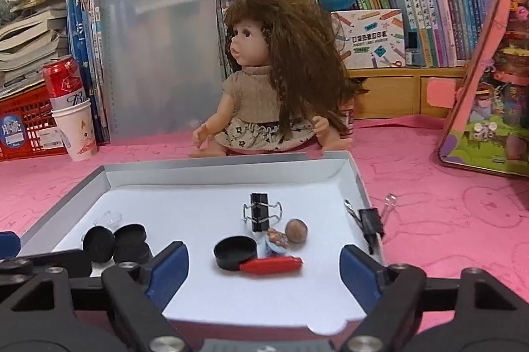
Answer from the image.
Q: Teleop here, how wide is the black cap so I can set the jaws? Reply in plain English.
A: The width across the black cap works out to 3.4 cm.
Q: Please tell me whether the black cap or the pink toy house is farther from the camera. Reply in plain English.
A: Depth comparison of the black cap and the pink toy house: the farther is the pink toy house.
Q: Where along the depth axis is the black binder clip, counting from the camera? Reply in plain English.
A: The z-distance from the camera to the black binder clip is 28.7 cm.
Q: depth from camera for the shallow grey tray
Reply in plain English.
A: The distance from the camera to the shallow grey tray comes out to 31.3 cm.
